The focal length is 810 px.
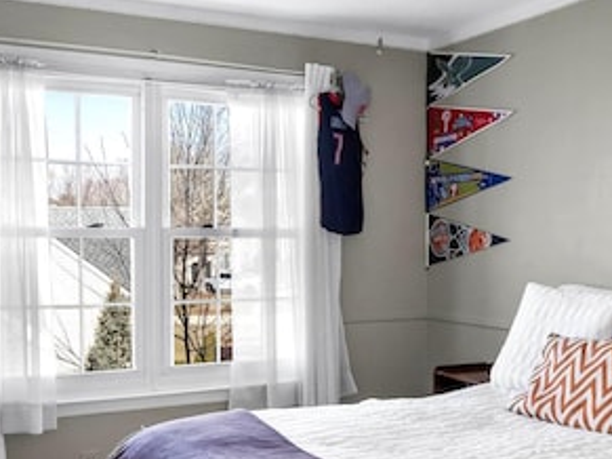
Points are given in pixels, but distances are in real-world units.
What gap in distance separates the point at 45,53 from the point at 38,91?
0.61 feet

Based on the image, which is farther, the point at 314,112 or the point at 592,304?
the point at 314,112

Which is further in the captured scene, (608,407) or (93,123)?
(93,123)

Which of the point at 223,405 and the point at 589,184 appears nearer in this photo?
the point at 589,184

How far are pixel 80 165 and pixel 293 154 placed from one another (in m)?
1.03

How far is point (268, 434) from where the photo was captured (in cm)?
253

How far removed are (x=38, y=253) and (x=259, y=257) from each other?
1.04 metres

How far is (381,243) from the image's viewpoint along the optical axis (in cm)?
450

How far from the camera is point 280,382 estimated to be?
13.6ft

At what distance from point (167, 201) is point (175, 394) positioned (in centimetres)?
94

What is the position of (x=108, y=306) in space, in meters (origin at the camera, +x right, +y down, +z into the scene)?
(-0.93, 0.37, 3.97)

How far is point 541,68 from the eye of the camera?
377 centimetres

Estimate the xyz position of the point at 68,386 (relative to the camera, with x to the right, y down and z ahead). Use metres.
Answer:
(-1.09, 0.73, 3.86)

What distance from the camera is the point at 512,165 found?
3944 mm

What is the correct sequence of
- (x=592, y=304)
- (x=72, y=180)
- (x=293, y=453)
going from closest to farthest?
(x=293, y=453), (x=592, y=304), (x=72, y=180)

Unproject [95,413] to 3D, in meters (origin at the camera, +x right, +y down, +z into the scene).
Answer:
(-0.97, 0.85, 3.86)

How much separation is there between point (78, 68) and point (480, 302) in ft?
7.44

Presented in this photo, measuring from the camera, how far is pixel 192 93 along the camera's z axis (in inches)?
161

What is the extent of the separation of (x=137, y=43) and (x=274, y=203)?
3.29 feet

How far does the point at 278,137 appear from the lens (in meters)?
4.18

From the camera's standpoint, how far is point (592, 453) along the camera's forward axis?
2.23 metres

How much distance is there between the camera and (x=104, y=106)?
397cm

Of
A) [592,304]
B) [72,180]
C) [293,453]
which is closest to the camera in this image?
[293,453]
